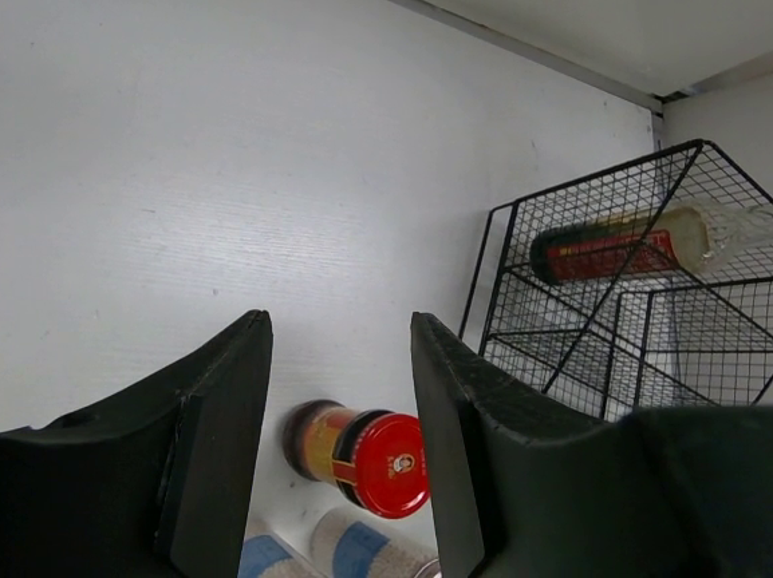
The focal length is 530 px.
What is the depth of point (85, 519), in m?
0.056
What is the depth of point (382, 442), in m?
0.331
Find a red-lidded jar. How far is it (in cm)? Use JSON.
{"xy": [367, 454], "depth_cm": 32.5}
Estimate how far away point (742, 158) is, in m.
0.771
